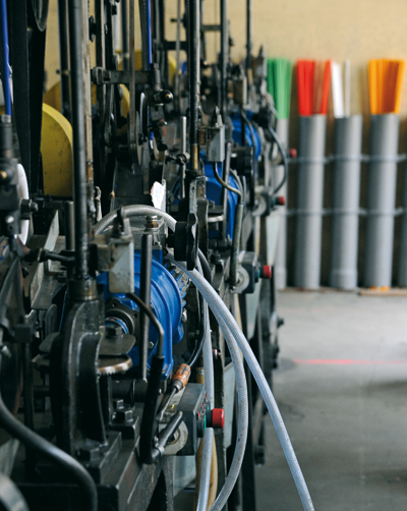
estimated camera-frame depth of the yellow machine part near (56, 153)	268 centimetres.
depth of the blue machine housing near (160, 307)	221 centimetres.
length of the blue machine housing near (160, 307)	28 centimetres.
